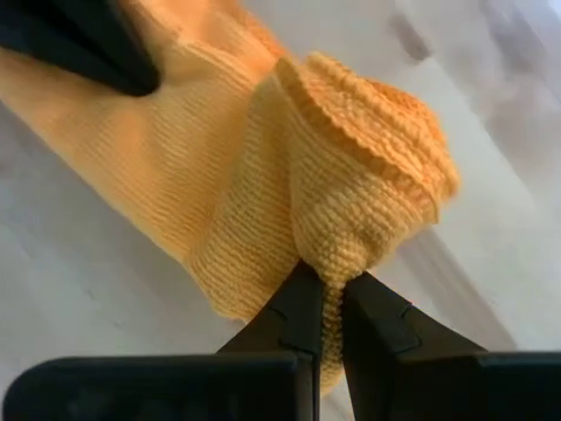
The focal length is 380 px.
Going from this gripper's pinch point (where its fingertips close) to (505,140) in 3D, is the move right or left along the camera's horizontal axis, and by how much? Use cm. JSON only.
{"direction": "right", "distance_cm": 8.1}

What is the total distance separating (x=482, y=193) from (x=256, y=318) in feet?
0.43

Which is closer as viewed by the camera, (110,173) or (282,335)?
(282,335)

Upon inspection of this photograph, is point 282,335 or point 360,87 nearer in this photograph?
point 282,335

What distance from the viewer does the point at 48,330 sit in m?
0.15

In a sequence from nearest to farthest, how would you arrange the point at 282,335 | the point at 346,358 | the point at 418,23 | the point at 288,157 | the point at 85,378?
the point at 85,378 → the point at 282,335 → the point at 346,358 → the point at 288,157 → the point at 418,23

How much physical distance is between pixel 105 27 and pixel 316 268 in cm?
9.8

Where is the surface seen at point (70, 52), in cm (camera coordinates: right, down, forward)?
(-6.4, -4.9, 12.0)

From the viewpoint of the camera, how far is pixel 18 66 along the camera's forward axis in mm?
130

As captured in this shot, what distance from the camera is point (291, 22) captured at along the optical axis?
6.01 inches

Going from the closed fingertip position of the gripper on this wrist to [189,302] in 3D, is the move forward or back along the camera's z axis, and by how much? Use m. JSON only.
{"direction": "forward", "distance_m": 0.043}

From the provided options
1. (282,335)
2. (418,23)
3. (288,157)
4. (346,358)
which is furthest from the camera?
(418,23)

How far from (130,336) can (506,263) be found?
159mm

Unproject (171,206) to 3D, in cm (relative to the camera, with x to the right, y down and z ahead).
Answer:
(-3.7, -0.1, 13.3)

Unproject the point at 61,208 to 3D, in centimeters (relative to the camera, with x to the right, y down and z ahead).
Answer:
(-8.3, -0.1, 14.9)

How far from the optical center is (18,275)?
0.486 ft

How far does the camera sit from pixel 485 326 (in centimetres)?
15.9

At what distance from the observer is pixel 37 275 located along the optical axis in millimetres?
148

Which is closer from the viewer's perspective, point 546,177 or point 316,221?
point 316,221

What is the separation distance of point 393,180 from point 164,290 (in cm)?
10.4

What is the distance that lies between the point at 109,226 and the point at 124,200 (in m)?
0.02

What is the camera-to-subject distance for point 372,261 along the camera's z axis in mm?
91

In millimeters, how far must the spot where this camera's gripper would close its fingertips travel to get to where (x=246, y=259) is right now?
28

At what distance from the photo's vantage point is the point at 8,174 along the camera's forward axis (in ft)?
0.48

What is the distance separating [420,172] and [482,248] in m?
0.09

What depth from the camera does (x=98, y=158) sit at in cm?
13.3

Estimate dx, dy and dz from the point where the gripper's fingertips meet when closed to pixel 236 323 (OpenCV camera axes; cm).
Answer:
(-3.4, 2.6, 4.4)
